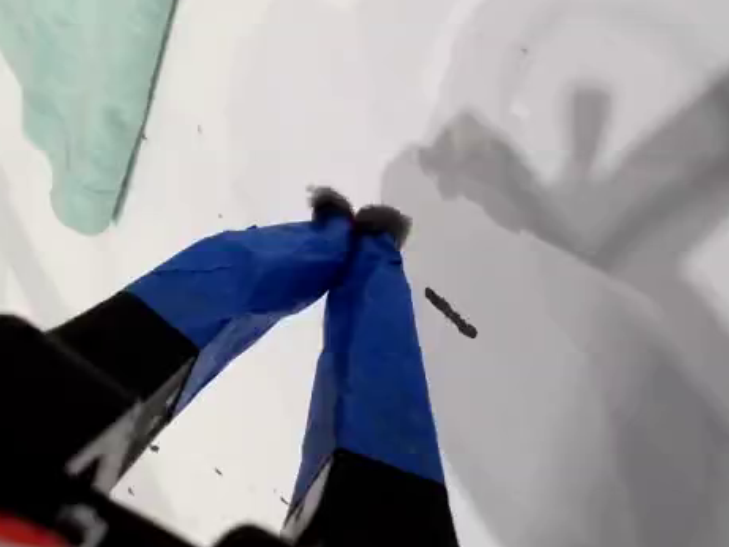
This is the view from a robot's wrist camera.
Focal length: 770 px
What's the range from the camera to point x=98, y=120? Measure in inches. about 11.7in
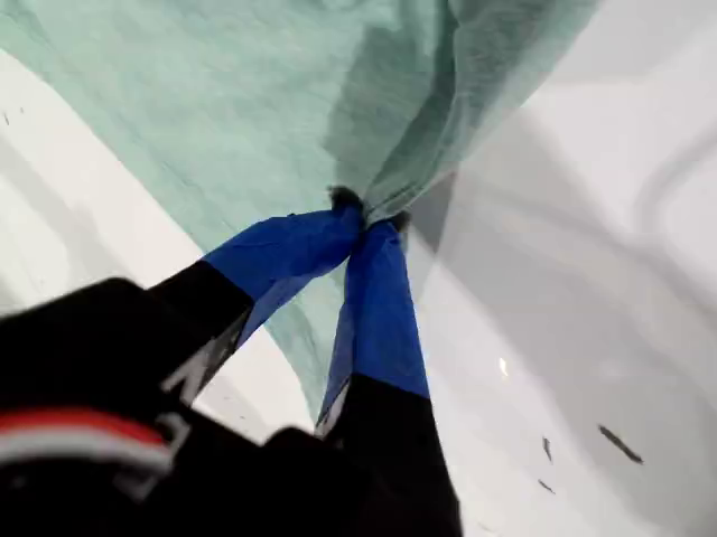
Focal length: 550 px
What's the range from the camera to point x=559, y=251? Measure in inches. about 7.5in
